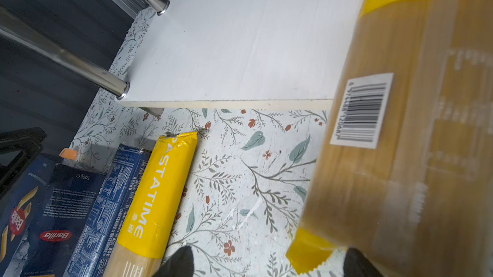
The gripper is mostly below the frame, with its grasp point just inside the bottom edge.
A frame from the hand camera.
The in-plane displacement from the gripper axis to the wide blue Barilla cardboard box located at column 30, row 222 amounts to 350 millimetres left and 146 millimetres down.
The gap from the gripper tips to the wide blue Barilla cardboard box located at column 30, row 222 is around 410 millimetres.
